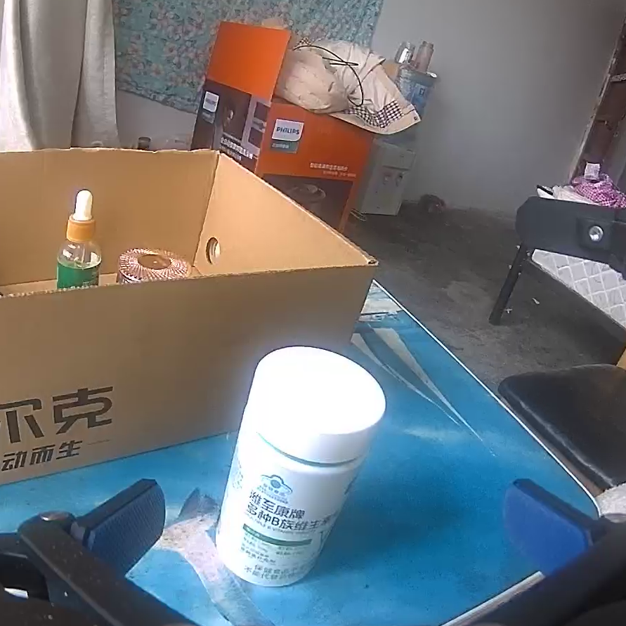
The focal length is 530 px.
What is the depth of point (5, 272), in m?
0.36
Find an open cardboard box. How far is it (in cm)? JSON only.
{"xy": [49, 368], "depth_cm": 20.7}
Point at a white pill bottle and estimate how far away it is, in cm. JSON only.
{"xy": [298, 466], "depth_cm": 19.0}
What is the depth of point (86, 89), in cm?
117.8
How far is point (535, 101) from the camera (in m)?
2.89
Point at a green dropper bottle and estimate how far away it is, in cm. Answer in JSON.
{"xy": [79, 249], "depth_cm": 32.9}
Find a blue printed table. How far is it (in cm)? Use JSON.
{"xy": [421, 516], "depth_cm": 31.3}
